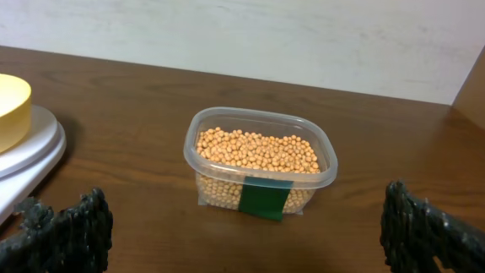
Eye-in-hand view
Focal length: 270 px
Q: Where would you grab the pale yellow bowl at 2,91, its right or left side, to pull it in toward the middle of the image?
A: Right
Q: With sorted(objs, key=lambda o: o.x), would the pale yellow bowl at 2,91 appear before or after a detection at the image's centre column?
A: Before
